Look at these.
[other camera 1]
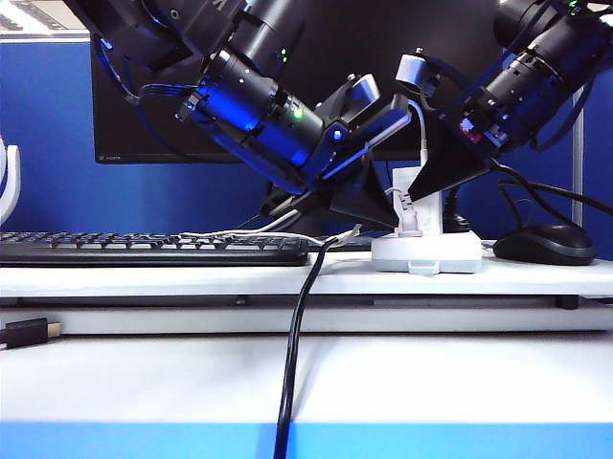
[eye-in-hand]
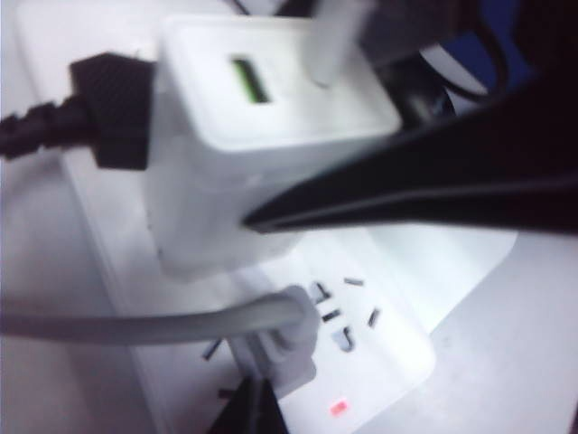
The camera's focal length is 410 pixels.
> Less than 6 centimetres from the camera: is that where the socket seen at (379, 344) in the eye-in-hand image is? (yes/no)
No
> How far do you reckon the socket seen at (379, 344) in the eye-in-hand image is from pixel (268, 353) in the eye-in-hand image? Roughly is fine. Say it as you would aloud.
Six centimetres
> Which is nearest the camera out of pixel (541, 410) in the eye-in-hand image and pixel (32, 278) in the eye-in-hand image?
Pixel (32, 278) in the eye-in-hand image
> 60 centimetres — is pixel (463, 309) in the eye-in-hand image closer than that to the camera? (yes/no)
Yes
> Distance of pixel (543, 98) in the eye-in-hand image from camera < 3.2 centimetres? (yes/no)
No
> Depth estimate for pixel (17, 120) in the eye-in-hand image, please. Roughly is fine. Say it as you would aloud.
Eleven centimetres
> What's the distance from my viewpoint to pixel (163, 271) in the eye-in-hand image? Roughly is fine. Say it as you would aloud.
Twelve centimetres
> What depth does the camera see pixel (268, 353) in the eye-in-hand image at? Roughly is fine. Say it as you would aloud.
Ten centimetres
